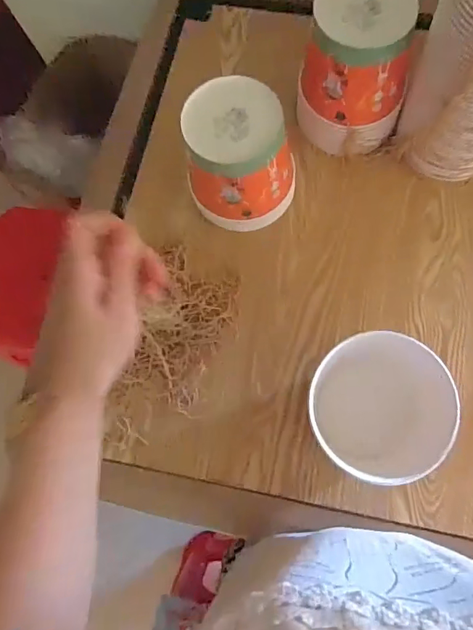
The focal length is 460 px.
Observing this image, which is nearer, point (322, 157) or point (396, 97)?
point (396, 97)

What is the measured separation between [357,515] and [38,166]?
91.4 cm

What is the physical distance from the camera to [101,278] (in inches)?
12.08

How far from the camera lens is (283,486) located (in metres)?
0.618

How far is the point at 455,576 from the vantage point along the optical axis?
12.94 inches

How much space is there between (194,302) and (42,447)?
0.374m

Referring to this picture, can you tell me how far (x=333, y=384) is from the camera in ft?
2.035

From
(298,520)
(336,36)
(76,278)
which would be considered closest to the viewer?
(76,278)

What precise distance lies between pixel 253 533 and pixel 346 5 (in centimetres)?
68.3

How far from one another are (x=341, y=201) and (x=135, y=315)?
480mm

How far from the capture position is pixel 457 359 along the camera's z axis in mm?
625

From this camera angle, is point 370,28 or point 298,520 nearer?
point 370,28

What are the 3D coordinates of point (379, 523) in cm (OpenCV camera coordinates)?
(18.5, 26.5, 59.2)

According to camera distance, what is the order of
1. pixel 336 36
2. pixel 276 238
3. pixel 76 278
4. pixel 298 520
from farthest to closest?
pixel 276 238 > pixel 298 520 > pixel 336 36 > pixel 76 278

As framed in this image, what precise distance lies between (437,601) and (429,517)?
32.3 centimetres

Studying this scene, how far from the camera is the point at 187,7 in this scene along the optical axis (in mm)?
821

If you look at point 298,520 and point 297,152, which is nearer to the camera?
point 298,520

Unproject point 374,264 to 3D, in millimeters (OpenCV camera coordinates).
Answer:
(207, -77, 666)

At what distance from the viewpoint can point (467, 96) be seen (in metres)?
0.511

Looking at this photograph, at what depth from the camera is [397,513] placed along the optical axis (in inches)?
23.28

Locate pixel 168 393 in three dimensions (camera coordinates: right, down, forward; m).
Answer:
(-0.092, 0.106, 0.653)

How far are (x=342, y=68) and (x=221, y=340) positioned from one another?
397mm

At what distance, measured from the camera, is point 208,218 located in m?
0.700
